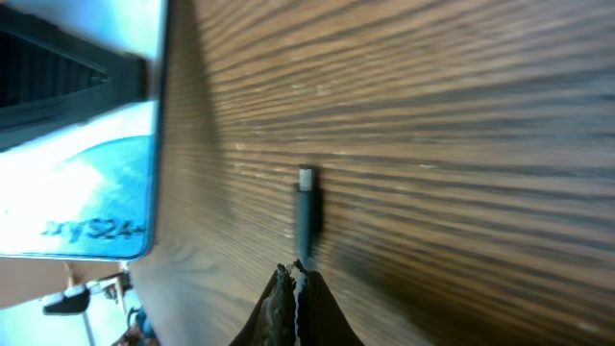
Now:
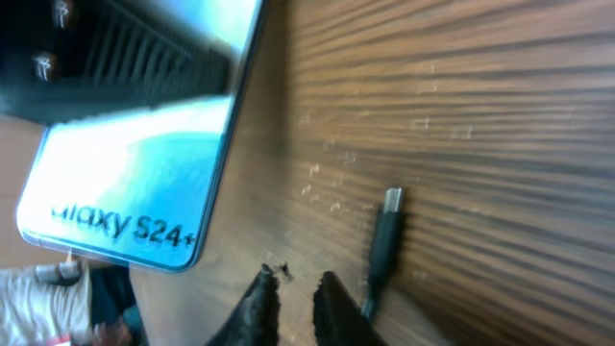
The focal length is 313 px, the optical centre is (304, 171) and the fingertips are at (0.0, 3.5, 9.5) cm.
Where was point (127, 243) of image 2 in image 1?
[85, 245]
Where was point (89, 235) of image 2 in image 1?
[50, 245]
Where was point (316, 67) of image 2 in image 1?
[222, 55]
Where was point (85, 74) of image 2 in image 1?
[10, 104]
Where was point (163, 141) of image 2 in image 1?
[101, 150]
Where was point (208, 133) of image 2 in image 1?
[139, 135]
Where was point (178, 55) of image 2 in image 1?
[94, 72]
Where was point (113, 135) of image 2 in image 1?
[54, 150]
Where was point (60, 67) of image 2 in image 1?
out of view
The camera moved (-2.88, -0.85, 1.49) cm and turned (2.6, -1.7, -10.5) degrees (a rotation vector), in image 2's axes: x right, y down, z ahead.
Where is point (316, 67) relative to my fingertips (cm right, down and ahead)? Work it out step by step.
In image 1: (222, 55)
Lens distortion: small
Without the rotation = (222, 55) rotated by (-2.6, 1.7, 10.5) degrees = (254, 60)
Disparity in x = 254 - 316 = -62 px
Pixels from centre = 254 - 304 = -50 px
Depth = (focal length * move right - pixels from centre * move ahead) / disparity = (313 * (-2.88) - (-50) * 1.49) / (-62) = (-901.44 - (-74.5)) / (-62) = -826.94 / (-62) = 13.3 cm
Right of the camera = (x - centre x) * depth / focal length = (316 - 304) * 13.3 / 313 = 0.5 cm
Down from the camera = (y - centre y) * depth / focal length = (67 - 171) * 13.3 / 313 = -4.4 cm
From the fingertips = (right, down, depth) - fingertips = (0.5, -4.4, 13.3) - (0.0, 3.5, 9.5) = (0.5, -7.9, 3.8) cm
If I closed now, would that point be between the fingertips? no
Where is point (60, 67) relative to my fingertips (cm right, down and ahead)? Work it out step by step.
In image 1: out of view, so can't triangulate
Depth ≈ 11.2 cm
Right of the camera ≈ -8.9 cm
Down from the camera ≈ -3.8 cm
From the fingertips = (right, down, depth) - fingertips = (-8.9, -3.8, 11.2) - (0.0, 3.5, 9.5) = (-8.9, -7.3, 1.7) cm
If I closed now, would that point be between the fingertips? no
